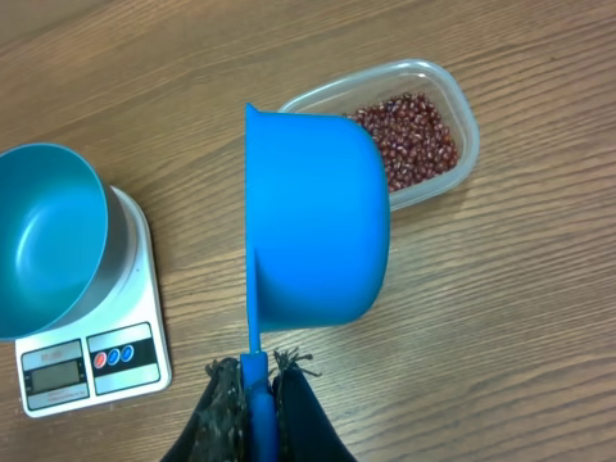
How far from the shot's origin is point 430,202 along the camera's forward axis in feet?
1.277

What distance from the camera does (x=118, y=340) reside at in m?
0.374

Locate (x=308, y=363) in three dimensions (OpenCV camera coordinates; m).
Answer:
(0.000, 0.117, 0.367)

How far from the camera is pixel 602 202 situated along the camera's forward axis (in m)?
0.370

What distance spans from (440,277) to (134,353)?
284 millimetres

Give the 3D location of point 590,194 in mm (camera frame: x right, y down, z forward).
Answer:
(239, -31, 373)

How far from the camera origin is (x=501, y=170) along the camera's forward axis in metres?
0.388

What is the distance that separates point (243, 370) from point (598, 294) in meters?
0.366

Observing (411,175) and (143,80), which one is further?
(143,80)

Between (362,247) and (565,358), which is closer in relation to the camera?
(362,247)

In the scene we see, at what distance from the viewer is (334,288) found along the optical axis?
10.9 centimetres

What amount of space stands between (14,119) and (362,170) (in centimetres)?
54.5

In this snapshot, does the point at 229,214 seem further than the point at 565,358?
Yes

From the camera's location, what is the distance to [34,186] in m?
0.379

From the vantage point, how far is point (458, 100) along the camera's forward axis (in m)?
0.332

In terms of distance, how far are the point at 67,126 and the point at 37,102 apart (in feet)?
0.206

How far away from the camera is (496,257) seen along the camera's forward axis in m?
0.370

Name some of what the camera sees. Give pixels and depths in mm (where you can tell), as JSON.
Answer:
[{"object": "blue scoop", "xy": [321, 220], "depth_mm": 104}, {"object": "clear tub", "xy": [448, 89]}]
